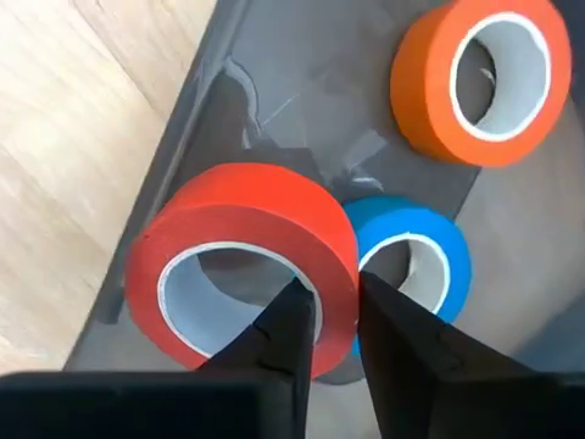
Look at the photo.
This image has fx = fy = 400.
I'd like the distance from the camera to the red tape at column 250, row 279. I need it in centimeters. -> around 16.1 cm
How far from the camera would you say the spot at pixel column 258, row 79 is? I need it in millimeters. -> around 145 mm
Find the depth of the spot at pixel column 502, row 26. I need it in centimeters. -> around 13.9 cm
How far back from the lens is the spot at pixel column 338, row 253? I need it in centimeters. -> around 9.4 cm
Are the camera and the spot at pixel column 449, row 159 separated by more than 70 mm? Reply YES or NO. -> YES
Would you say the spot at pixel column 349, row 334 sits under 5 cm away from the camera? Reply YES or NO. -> NO
